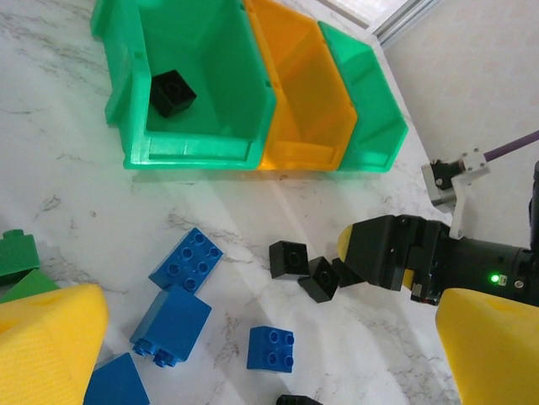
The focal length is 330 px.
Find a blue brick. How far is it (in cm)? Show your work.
Pixel: (270, 343)
Edges: (248, 347), (292, 351)
Apparent size = √((292 - 248)² + (351 - 347)²) = 44 px
Physical size ≈ 3.6 cm
Distance = focal length × physical size / apparent size = 330 × 3.6 / 44 = 27.0 cm
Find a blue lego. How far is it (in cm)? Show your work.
Pixel: (167, 332)
Edges: (147, 312), (194, 341)
Apparent size = √((194 - 147)² + (341 - 312)²) = 55 px
Physical size ≈ 3.7 cm
Distance = focal length × physical size / apparent size = 330 × 3.7 / 55 = 22.2 cm
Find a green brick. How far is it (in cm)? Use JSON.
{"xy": [36, 283], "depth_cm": 17.4}
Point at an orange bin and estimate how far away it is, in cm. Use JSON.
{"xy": [315, 118], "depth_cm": 39.7}
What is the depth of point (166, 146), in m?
0.246
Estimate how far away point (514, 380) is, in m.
0.071
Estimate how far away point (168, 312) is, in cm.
20.8
